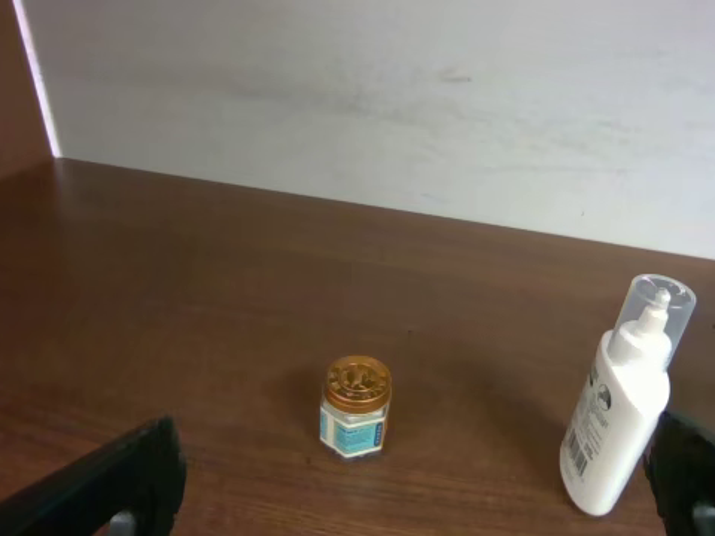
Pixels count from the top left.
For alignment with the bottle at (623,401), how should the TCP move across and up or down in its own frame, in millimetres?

Right: 98 mm, down: 87 mm

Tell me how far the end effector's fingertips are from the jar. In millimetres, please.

187 mm

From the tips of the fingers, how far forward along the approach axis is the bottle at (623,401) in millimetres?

109 mm

